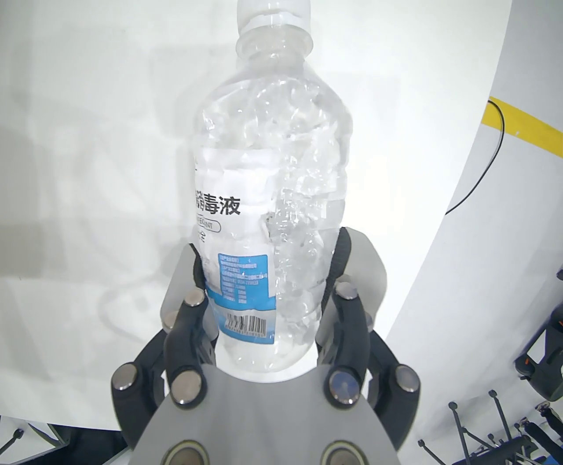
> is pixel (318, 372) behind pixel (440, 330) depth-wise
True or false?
False
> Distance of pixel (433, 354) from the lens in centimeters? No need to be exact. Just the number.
114
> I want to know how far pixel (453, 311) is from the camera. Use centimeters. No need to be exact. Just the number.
105
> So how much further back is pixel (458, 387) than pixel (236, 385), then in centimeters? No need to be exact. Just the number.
129
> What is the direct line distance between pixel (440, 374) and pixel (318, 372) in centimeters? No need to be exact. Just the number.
173
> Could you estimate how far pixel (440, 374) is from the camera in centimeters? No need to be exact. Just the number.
124
